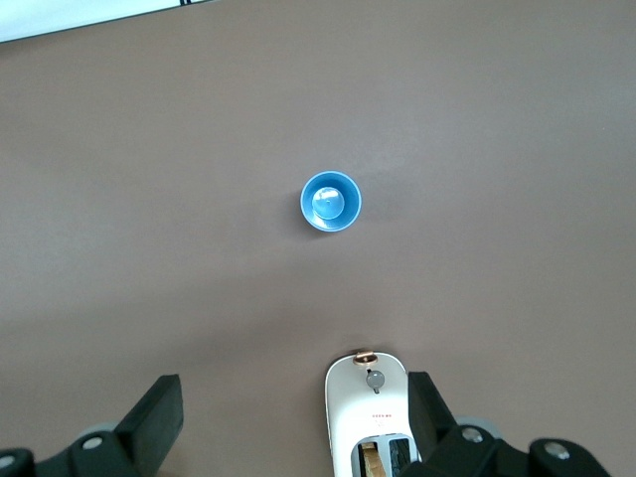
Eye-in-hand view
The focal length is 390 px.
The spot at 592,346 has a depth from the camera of 65.5 centimetres.
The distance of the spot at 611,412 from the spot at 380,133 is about 63.0 centimetres.
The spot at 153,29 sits 60.5 centimetres from the camera.
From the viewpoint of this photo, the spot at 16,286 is 64.1 centimetres away.
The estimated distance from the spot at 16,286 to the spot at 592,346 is 98.6 centimetres.
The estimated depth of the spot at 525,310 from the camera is 64.9 centimetres.
